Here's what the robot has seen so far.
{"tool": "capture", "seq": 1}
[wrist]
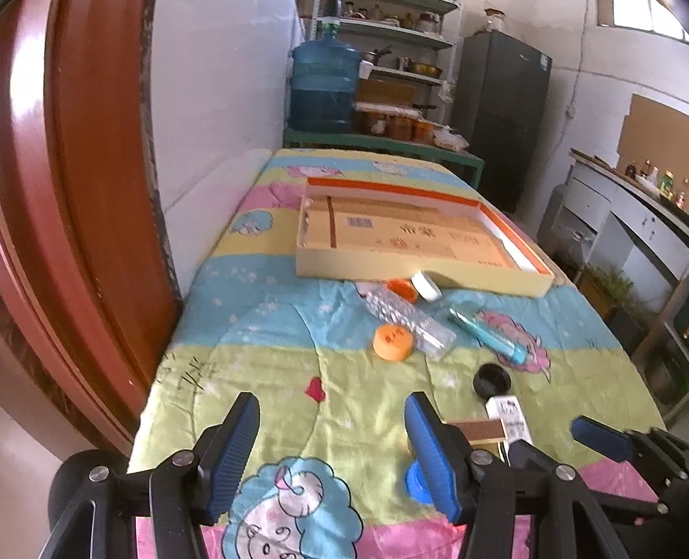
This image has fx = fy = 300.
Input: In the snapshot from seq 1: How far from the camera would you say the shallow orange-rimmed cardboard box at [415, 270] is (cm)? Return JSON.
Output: {"value_cm": 28.9}
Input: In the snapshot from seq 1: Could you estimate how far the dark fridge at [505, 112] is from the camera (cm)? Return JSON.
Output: {"value_cm": 174.7}
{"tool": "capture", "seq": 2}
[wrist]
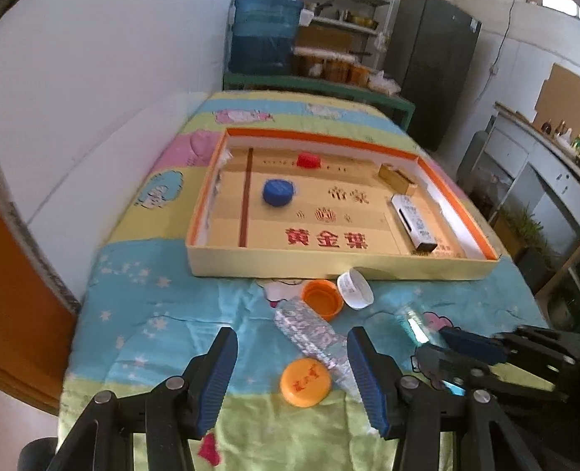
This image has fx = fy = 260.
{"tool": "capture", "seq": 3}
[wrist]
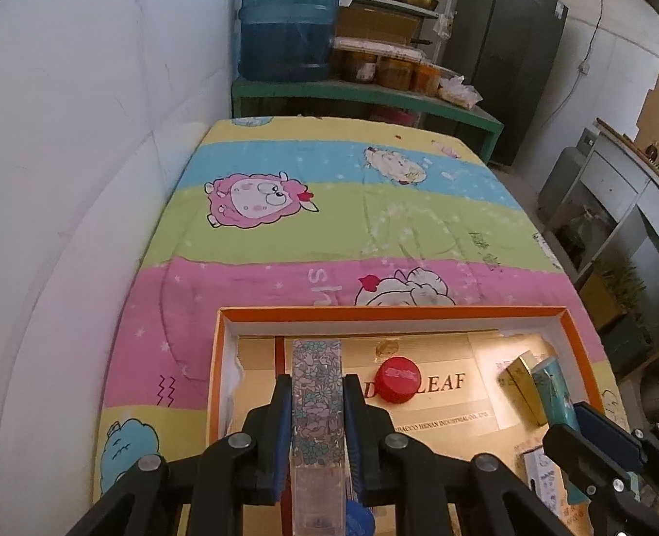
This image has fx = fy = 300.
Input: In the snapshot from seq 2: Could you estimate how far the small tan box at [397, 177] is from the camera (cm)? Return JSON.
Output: {"value_cm": 31.7}
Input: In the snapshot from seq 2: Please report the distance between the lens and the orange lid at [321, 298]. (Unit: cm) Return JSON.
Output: {"value_cm": 18.3}
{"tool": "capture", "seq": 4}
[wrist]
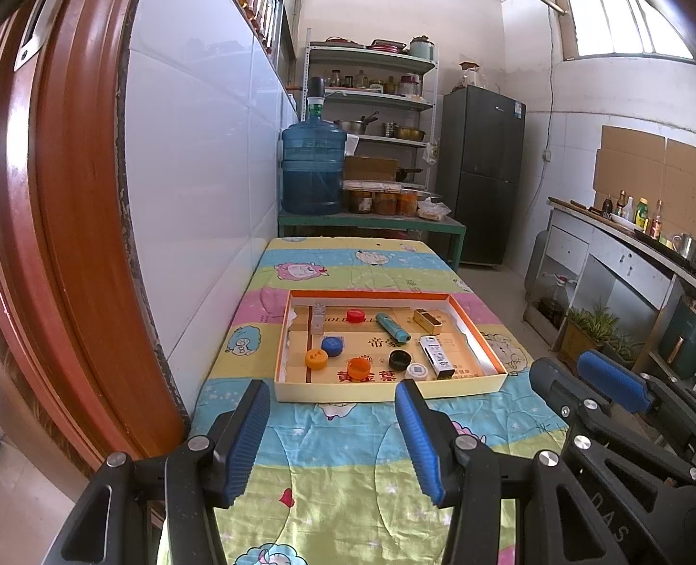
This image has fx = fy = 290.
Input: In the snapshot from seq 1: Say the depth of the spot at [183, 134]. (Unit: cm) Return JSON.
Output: {"value_cm": 22.5}
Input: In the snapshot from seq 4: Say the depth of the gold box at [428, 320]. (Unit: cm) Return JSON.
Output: {"value_cm": 47.0}
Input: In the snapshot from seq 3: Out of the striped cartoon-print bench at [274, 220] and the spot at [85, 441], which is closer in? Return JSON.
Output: {"value": "spot at [85, 441]"}
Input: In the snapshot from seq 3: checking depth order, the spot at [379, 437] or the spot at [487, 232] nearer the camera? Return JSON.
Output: {"value": "spot at [379, 437]"}
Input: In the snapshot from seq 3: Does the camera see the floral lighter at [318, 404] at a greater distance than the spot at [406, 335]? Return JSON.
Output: {"value": false}
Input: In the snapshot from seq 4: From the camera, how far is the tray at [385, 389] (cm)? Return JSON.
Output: {"value_cm": 32.2}
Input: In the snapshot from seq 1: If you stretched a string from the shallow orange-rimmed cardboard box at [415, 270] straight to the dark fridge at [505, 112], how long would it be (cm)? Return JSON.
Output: {"value_cm": 221.1}
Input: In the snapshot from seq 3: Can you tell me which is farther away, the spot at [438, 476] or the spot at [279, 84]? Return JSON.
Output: {"value": "spot at [279, 84]"}
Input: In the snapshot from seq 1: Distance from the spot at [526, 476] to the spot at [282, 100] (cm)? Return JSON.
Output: {"value_cm": 105.3}
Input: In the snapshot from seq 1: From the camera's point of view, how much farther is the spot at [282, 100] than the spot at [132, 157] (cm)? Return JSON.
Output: {"value_cm": 69.9}
